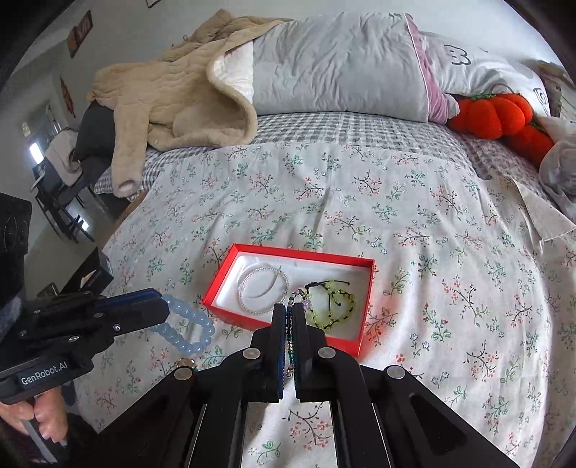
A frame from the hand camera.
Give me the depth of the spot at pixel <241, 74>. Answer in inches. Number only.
20.9
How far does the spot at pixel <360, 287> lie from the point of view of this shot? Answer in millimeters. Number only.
223
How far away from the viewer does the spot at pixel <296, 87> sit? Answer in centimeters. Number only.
55.4
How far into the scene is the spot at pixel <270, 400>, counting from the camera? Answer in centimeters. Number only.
6.4
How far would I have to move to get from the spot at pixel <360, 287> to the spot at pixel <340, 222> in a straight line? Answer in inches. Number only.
5.7
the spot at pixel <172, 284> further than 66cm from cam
no
